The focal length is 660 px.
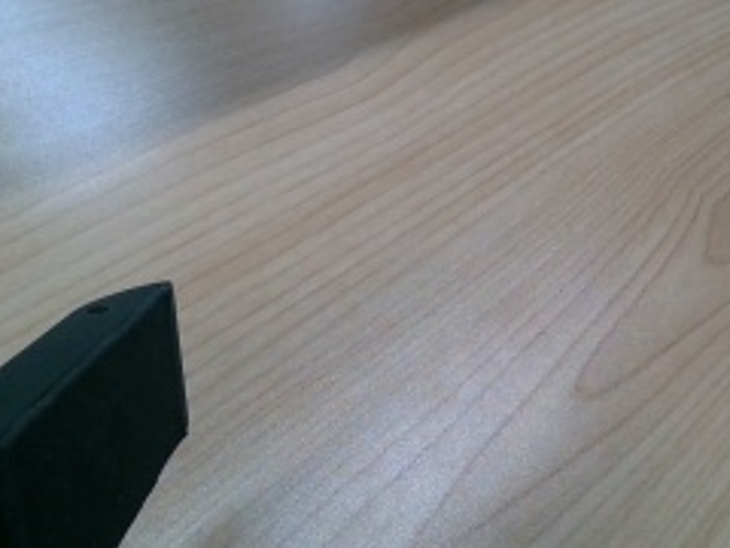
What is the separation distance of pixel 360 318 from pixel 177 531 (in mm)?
66

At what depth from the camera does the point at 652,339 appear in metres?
0.170

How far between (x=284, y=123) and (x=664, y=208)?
13.0 centimetres

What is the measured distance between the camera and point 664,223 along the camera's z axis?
0.201 m

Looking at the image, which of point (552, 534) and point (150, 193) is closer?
point (552, 534)

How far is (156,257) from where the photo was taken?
0.606 ft

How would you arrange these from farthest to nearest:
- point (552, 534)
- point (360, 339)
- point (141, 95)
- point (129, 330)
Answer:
point (141, 95) > point (360, 339) > point (552, 534) > point (129, 330)

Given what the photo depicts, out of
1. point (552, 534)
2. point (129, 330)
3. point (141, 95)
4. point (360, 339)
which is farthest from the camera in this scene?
point (141, 95)

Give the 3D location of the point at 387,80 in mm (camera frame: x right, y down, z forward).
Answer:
(9, -73, 249)

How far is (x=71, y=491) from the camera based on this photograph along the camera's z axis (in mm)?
71

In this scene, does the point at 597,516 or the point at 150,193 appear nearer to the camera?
the point at 597,516

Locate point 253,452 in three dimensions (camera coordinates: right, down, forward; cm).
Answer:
(-2.4, 3.9, 14.8)

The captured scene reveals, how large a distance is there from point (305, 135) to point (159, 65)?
0.067 m

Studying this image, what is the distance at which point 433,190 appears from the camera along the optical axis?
207mm

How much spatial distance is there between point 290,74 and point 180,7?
6.7cm

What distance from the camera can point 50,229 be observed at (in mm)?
190

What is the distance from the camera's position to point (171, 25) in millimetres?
267

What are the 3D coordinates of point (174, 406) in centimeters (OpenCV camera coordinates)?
(-2.6, 1.8, 9.5)

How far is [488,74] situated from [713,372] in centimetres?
14.4

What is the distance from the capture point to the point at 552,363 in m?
0.165

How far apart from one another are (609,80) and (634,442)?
0.162 metres

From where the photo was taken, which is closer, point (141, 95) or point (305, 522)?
point (305, 522)

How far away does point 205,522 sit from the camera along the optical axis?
0.450 ft
